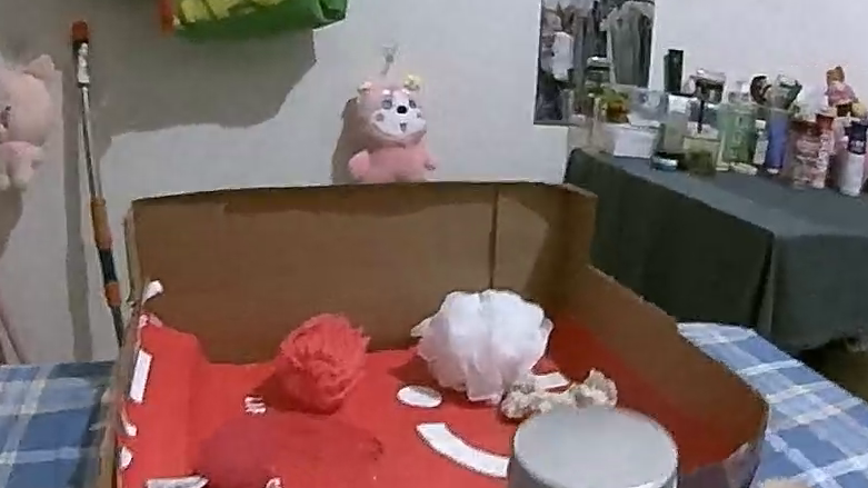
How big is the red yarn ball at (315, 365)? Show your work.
Physical size ~ 7.3 cm
Endpoints: (291, 402), (348, 319)
Apparent size = sqrt((348 - 291)**2 + (402 - 319)**2) = 101 px
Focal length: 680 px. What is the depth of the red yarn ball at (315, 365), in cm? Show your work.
Depth = focal length * physical size / apparent size = 680 * 7.3 / 101 = 49.1 cm
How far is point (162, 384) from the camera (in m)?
0.43
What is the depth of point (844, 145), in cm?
132.0
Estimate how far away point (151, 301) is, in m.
0.48
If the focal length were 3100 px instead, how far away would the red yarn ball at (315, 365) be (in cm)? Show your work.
Depth = focal length * physical size / apparent size = 3100 * 7.3 / 101 = 224.1 cm
